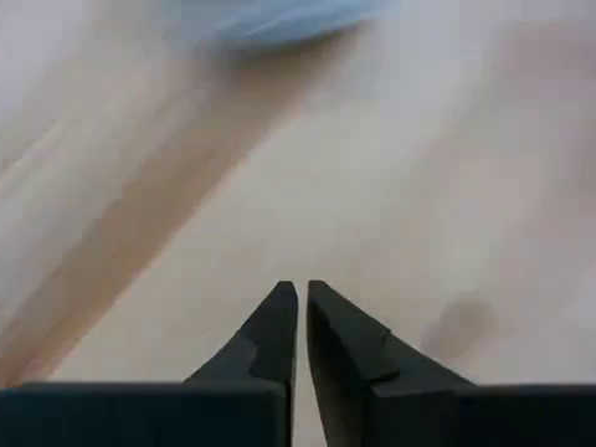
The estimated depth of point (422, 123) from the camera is 16 cm.
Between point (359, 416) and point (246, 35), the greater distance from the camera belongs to point (246, 35).
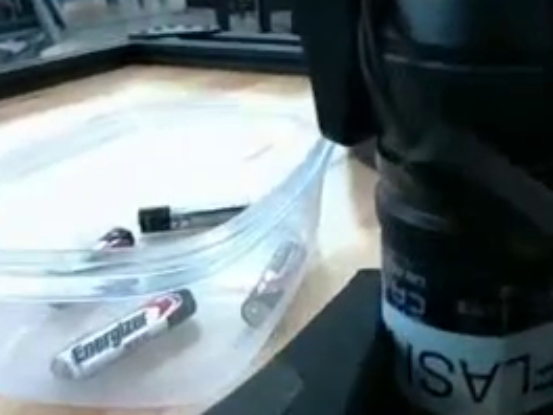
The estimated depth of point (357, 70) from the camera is 8 cm.
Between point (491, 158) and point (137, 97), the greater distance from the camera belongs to point (137, 97).
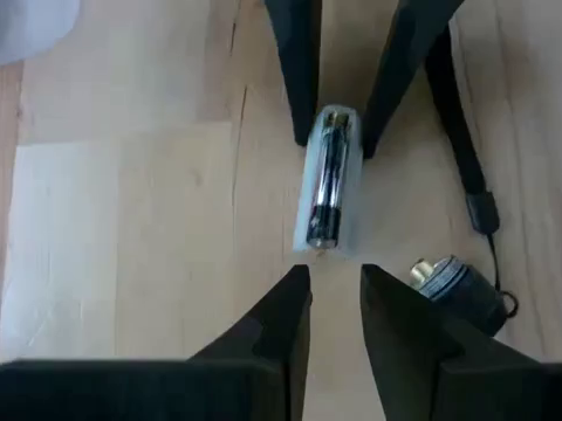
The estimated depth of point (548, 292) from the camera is 13 cm.
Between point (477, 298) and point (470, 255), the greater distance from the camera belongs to point (470, 255).
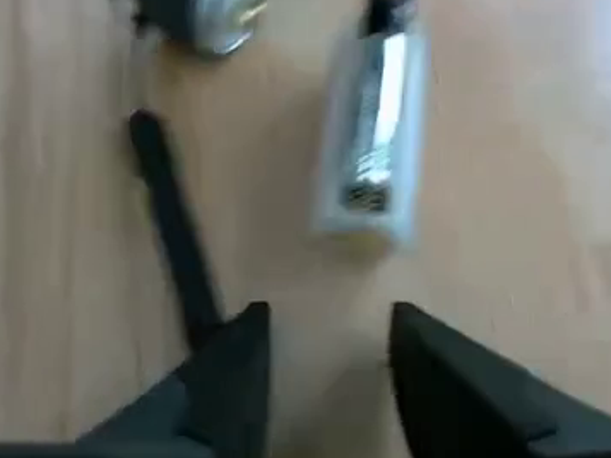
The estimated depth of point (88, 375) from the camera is 11 cm.
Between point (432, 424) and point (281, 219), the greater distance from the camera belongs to point (281, 219).
